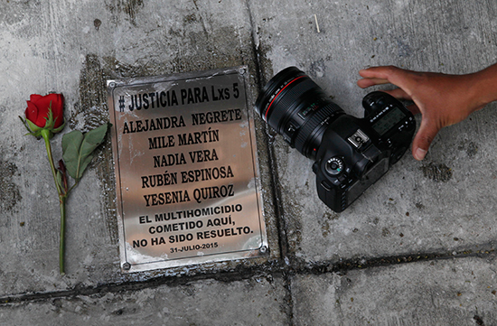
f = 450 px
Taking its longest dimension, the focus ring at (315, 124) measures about 7 cm.
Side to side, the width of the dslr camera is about 13 cm.
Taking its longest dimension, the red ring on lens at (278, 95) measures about 8 cm.
